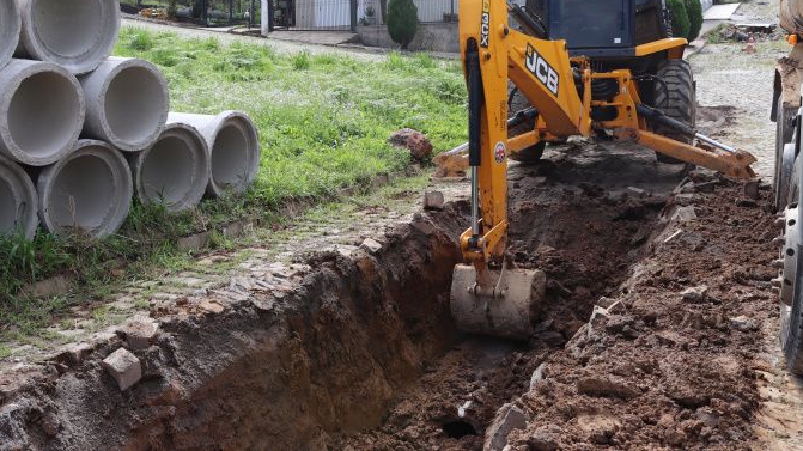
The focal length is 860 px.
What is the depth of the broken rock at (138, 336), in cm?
502.7
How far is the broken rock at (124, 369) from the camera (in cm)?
477.3
